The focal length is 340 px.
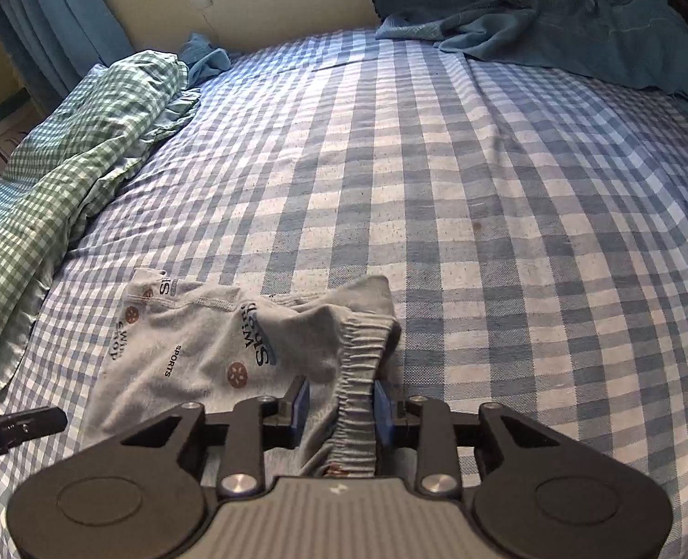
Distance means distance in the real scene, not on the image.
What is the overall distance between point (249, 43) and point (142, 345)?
1.025 metres

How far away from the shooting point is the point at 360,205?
0.334 metres

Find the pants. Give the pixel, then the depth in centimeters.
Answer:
[189, 351], 23.6 centimeters

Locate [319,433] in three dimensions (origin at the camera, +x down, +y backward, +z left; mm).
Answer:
(77, -160, 12)

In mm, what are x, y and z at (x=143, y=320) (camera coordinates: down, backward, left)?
(35, -273, 184)

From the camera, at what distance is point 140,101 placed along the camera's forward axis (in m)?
0.515

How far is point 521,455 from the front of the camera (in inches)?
2.29

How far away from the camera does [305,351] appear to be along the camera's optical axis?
189 millimetres

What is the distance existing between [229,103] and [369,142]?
374 millimetres

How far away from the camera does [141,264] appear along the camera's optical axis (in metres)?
0.371

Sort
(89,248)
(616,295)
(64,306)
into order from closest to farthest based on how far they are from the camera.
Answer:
(616,295) → (64,306) → (89,248)

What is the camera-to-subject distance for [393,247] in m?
0.293

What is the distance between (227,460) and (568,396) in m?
0.224

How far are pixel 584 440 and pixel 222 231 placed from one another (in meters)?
0.388

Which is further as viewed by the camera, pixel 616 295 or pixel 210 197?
pixel 210 197

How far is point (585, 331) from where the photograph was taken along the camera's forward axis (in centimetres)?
21.1

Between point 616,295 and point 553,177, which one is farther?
point 553,177

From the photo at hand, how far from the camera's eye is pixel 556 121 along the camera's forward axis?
0.373 metres
